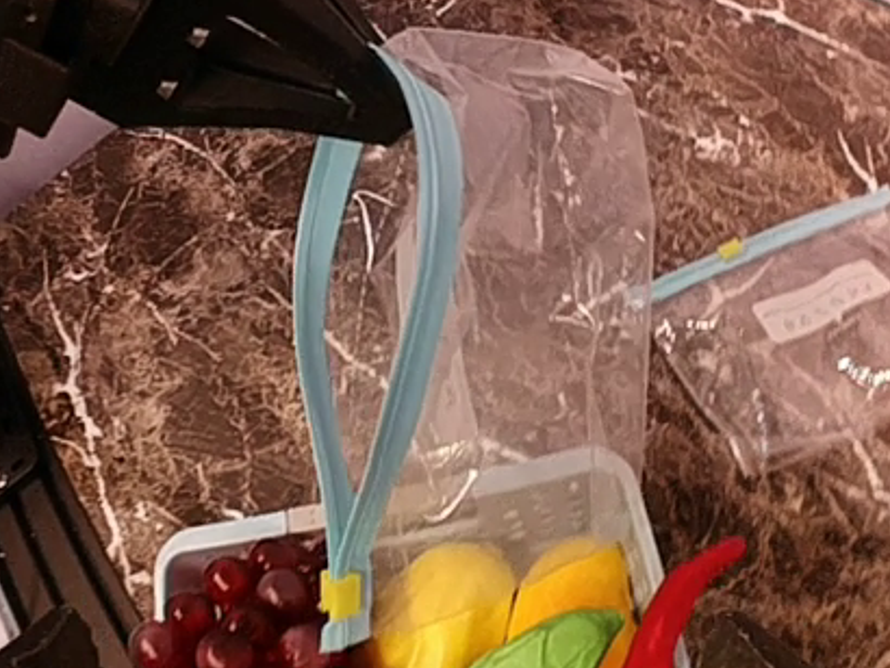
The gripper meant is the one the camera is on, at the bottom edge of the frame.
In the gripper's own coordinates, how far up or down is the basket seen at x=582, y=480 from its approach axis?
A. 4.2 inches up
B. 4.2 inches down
B

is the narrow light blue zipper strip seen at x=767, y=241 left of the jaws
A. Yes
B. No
B

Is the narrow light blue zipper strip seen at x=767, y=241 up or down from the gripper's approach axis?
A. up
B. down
B

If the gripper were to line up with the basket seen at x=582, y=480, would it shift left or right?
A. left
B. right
B

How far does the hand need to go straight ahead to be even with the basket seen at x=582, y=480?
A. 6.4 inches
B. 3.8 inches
A

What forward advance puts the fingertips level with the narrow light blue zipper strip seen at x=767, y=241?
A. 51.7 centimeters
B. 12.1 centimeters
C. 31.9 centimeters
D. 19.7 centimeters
C

